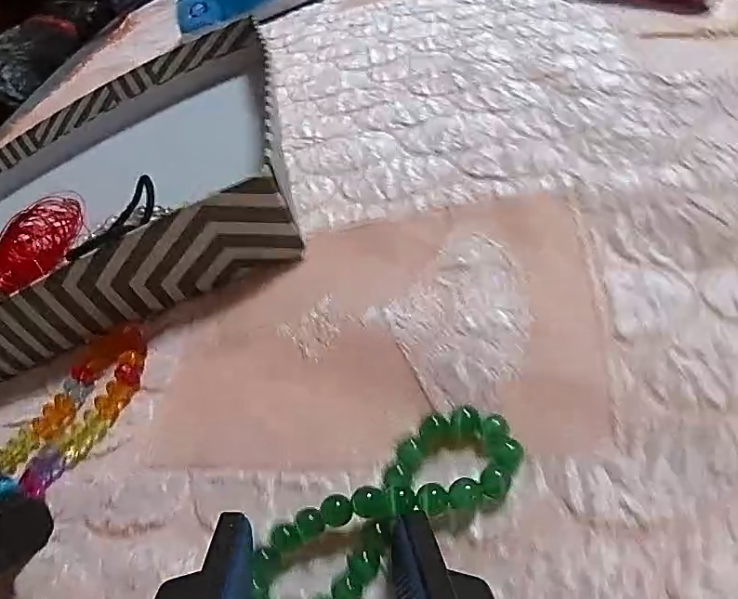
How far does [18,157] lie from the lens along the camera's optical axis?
1.187 ft

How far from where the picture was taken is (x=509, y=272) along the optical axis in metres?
0.17

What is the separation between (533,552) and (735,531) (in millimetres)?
48

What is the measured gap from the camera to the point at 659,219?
169 millimetres

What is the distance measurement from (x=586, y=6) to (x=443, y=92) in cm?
13.9

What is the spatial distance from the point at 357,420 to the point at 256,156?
16.4cm

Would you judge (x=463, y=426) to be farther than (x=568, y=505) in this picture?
Yes

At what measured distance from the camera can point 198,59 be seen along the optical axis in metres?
0.35

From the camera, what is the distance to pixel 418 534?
10.6cm

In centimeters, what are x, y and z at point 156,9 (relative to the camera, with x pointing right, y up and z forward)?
(-28.2, 42.1, 69.8)

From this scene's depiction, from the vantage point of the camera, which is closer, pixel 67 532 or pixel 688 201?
pixel 67 532

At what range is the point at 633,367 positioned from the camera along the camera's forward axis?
0.14 meters

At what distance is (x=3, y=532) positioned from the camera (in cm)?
13.4

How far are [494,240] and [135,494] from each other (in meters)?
0.14

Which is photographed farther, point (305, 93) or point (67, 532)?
point (305, 93)

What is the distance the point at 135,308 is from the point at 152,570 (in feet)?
0.34

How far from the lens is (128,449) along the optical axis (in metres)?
0.16

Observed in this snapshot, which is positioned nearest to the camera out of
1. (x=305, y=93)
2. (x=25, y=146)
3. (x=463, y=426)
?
(x=463, y=426)

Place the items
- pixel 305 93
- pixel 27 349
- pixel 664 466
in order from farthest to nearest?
pixel 305 93 → pixel 27 349 → pixel 664 466

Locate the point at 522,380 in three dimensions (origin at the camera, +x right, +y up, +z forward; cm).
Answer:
(4.0, -2.0, 14.3)

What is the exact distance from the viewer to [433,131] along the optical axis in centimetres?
24.1

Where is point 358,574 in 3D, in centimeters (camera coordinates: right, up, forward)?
(-0.2, -6.1, 11.7)

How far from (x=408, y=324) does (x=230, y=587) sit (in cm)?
9.5
